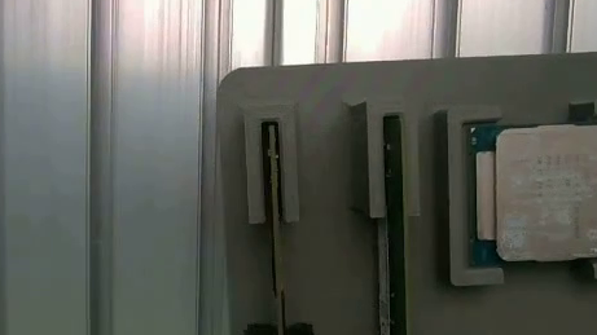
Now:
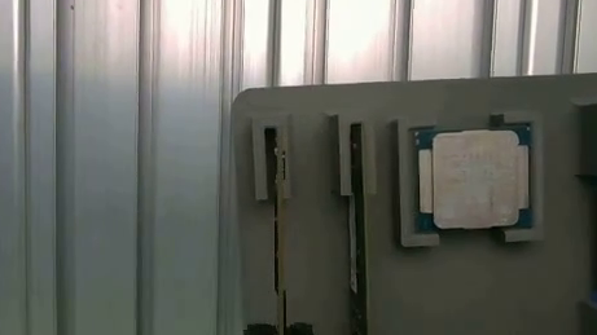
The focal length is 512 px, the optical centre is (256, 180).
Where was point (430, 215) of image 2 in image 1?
[491, 243]
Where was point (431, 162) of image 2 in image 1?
[494, 169]
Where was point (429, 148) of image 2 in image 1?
[490, 149]
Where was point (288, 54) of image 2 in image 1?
[293, 22]
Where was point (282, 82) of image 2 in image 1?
[286, 59]
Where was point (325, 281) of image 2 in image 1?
[344, 331]
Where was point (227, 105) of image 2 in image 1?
[210, 91]
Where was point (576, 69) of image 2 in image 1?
out of view
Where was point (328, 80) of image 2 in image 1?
[348, 58]
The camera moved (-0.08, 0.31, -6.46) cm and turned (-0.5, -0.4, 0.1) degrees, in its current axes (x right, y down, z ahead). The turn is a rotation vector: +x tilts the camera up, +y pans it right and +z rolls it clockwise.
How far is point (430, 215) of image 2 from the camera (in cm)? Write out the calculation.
Same point in image 1: (491, 243)
Lens distortion: small
With the camera's turn undone = (491, 243) rotated by (0.5, 0.4, -0.1) degrees = (495, 238)
Shift in x = 495 - 430 = 65 px
Pixels from centre = 495 - 256 = 239 px
Depth = (focal length · move right - pixels from centre · move ahead) / shift = (512 · (-0.08) - 239 · (-6.46)) / 65 = (-40.96 - (-1543.94)) / 65 = 1502.98 / 65 = 23.1 cm
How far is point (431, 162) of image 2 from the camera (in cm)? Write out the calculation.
Same point in image 1: (494, 169)
Lens distortion: small
With the camera's turn undone = (494, 169) rotated by (0.5, 0.4, -0.1) degrees = (498, 164)
Shift in x = 498 - 431 = 67 px
Pixels from centre = 498 - 256 = 242 px
Depth = (focal length · move right - pixels from centre · move ahead) / shift = (512 · (-0.08) - 242 · (-6.46)) / 67 = (-40.96 - (-1563.32)) / 67 = 1522.36 / 67 = 22.7 cm
